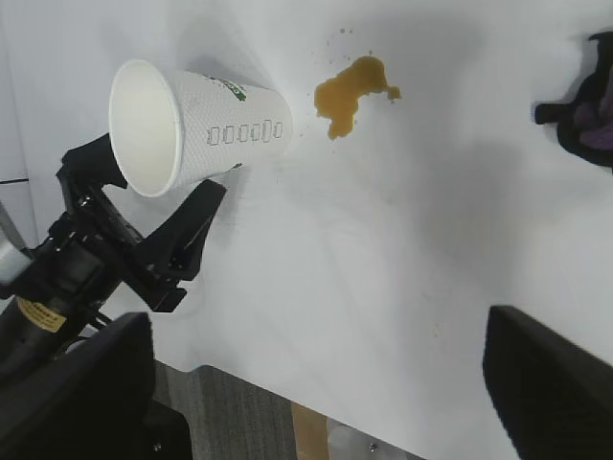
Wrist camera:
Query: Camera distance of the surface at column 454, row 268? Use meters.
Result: 0.316
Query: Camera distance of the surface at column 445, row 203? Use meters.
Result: 0.313
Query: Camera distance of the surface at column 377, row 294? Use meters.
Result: 0.358
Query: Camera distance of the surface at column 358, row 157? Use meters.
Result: 0.351
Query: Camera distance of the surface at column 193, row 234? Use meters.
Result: 0.336
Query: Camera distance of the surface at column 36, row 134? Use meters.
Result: 0.693
